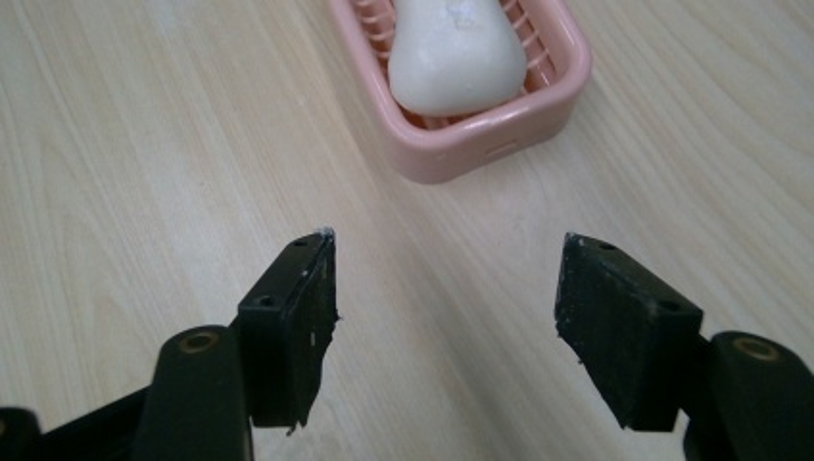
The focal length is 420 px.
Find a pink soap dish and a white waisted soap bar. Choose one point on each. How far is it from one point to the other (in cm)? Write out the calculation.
Pink soap dish: at (436, 148), depth ≈ 15.4 cm
White waisted soap bar: at (455, 66), depth ≈ 14.4 cm
Difference in the image plane ≈ 2.7 cm
Depth difference = 15.4 − 14.4 = 1.0 cm
Distance = √(difference in the image plane² + depth difference²) = √(2.7² + 1.0²) = 2.9 cm
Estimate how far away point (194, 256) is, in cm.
18.2
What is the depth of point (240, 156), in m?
0.192
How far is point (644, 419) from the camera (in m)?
0.072
